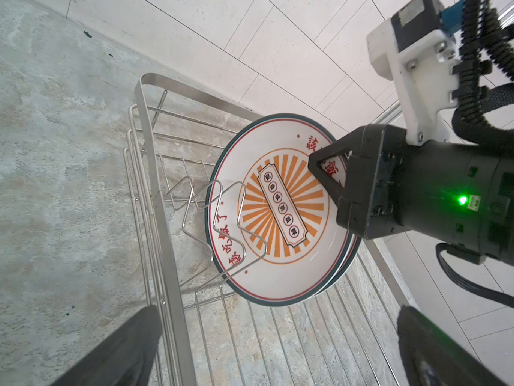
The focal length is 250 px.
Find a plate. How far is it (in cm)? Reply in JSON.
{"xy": [283, 219], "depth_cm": 27.6}
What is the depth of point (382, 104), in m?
0.775
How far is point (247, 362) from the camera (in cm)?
25.3
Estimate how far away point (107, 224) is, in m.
0.237
